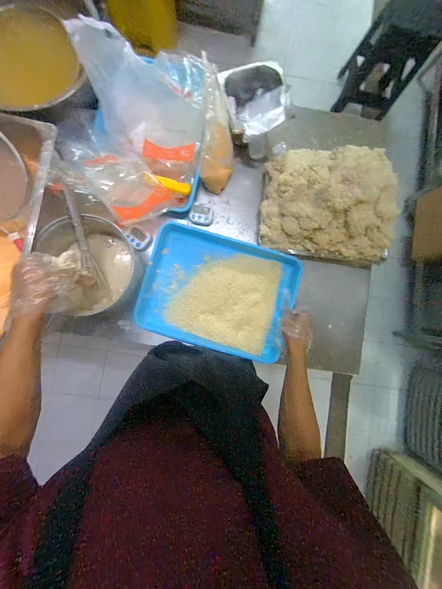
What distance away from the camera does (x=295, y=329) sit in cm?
54.4

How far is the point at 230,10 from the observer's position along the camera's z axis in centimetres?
141.7

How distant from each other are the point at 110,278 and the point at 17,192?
35.9 cm

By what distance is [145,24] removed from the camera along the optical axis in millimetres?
1449

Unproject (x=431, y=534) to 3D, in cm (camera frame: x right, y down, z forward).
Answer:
(102.9, 117.5, 106.9)

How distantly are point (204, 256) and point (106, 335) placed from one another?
359mm

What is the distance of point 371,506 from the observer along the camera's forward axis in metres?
1.29

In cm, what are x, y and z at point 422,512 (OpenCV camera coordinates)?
(103.5, 111.9, 112.2)

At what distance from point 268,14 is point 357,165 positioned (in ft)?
6.75

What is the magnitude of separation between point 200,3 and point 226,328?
6.917ft

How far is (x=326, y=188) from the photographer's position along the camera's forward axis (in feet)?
1.67

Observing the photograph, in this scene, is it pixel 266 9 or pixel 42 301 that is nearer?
pixel 42 301

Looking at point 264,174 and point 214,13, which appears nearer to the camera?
point 264,174

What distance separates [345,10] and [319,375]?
7.691 feet

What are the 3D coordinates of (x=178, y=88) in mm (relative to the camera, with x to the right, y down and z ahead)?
(-113, -545, 580)

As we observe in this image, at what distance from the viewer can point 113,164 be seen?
570 millimetres

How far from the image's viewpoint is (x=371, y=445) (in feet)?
4.63

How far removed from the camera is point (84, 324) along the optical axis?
1.909 ft

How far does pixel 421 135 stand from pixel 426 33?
0.49 metres

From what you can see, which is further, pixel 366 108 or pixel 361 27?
pixel 366 108

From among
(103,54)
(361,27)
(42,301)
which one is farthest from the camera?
(361,27)

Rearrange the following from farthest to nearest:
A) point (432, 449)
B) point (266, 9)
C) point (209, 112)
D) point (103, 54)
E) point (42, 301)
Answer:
1. point (266, 9)
2. point (432, 449)
3. point (103, 54)
4. point (209, 112)
5. point (42, 301)

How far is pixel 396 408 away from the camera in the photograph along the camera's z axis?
140.9 centimetres
